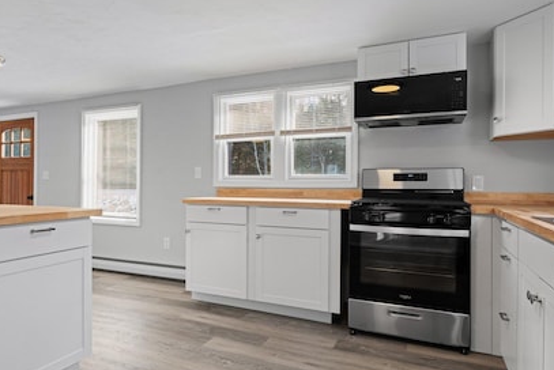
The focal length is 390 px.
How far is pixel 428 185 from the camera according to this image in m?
3.21

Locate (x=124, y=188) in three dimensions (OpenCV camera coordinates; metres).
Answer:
(-1.93, 0.04, 4.71)

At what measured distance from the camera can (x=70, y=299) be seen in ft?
6.36

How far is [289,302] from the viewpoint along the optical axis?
3.08 meters

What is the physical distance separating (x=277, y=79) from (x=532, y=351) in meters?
2.94

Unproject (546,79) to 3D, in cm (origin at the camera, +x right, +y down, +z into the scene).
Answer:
(164, -65, 253)

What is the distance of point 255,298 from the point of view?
3191mm

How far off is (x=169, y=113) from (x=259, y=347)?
2.79 metres

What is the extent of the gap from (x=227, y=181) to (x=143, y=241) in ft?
4.35

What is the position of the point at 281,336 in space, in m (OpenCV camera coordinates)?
(0.02, 1.08, 2.76)

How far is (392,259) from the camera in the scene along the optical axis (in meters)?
2.74

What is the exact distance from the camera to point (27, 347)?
1.72m

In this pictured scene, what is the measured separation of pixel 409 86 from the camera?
9.68ft

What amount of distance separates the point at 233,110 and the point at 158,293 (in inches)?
78.9

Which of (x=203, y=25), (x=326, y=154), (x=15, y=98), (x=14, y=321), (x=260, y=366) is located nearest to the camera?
(x=14, y=321)

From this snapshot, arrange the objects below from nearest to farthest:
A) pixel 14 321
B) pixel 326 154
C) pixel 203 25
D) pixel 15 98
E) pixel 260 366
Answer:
pixel 14 321 → pixel 260 366 → pixel 203 25 → pixel 326 154 → pixel 15 98

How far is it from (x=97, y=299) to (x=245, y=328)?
149cm

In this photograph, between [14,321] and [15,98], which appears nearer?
[14,321]

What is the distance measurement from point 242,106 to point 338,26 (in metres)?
1.50

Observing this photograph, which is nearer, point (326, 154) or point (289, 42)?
point (289, 42)

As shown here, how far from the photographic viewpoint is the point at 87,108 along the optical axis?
4770mm

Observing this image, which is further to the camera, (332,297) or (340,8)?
(332,297)

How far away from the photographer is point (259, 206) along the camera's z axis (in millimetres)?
3168
